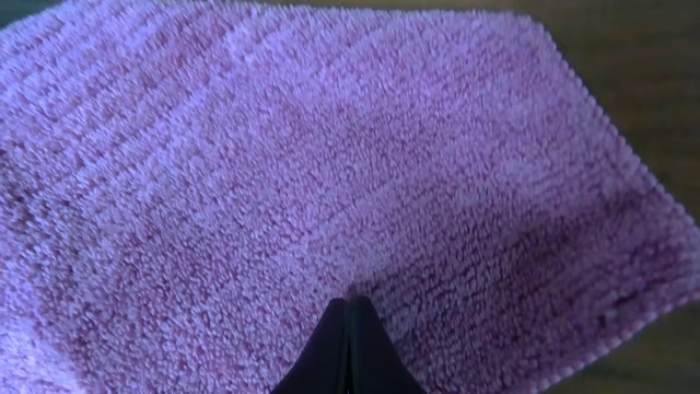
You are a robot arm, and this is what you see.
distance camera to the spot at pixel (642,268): 8.9 cm.
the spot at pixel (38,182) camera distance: 11.0 cm.
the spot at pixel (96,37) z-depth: 11.6 cm.
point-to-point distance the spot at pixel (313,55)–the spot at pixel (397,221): 5.7 cm.
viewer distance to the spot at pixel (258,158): 10.5 cm.
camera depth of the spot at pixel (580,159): 9.5 cm.
